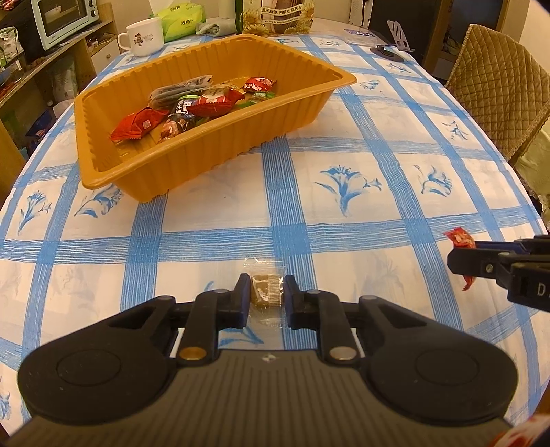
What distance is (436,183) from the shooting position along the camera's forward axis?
23.7cm

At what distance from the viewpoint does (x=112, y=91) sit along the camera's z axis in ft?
0.829

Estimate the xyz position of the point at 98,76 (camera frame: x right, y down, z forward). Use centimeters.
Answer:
(-38.6, -32.2, 42.1)

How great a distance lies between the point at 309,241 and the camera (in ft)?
0.643

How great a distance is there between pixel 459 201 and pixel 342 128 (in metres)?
0.161

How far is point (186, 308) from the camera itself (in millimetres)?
87

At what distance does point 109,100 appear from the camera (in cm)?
25.7

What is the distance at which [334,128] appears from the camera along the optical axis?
0.918 ft

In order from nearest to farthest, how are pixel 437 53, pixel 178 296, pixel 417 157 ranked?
pixel 178 296, pixel 417 157, pixel 437 53

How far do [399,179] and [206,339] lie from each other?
0.790ft

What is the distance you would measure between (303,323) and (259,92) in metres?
0.288

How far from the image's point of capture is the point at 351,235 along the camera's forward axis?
0.653 ft

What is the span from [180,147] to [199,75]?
0.206 meters

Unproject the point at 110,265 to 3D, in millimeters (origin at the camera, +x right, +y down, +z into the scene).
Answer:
(-129, 40, 179)

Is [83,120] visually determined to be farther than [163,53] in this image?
No

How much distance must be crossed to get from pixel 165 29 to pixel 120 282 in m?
0.624

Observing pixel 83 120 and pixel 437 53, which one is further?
pixel 437 53

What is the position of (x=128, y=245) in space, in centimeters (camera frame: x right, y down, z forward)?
(-11.6, 2.3, 19.0)

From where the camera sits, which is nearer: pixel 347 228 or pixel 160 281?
pixel 160 281

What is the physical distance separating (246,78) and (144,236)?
28.2cm

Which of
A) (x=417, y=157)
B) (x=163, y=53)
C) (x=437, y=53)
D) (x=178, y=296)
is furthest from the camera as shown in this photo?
(x=437, y=53)

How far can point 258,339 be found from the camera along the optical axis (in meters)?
0.154

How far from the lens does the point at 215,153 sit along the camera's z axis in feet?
0.709
